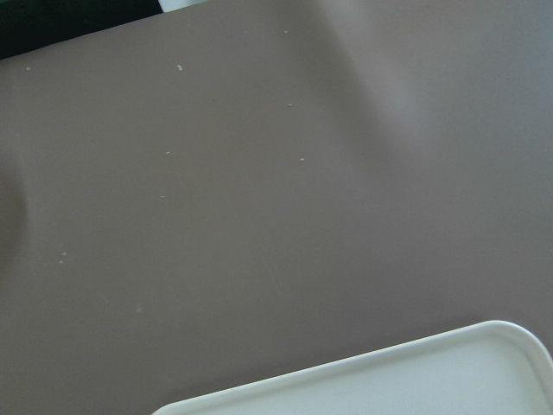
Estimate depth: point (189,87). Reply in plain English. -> Looking through the camera, point (189,87) is about 0.400 metres away.
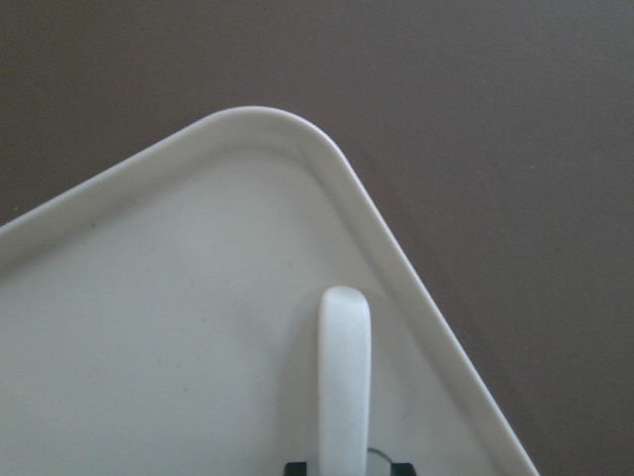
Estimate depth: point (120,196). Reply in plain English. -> Looking through the camera, point (120,196) is about 0.154 metres away.
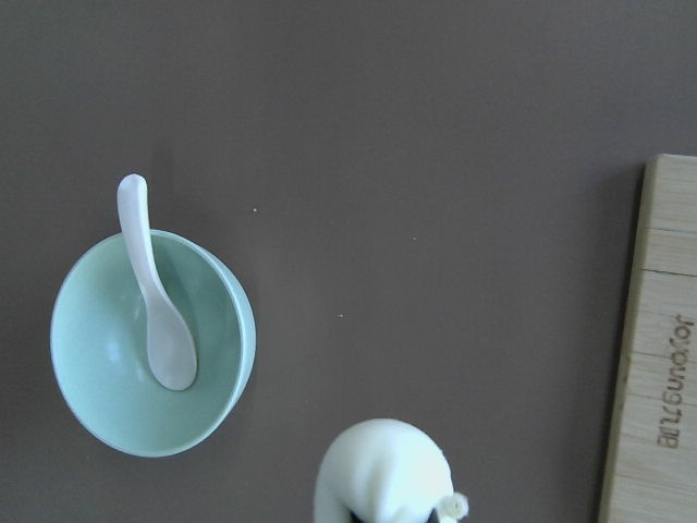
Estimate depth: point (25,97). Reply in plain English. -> Looking through the camera, point (25,97) is about 0.392 metres away.
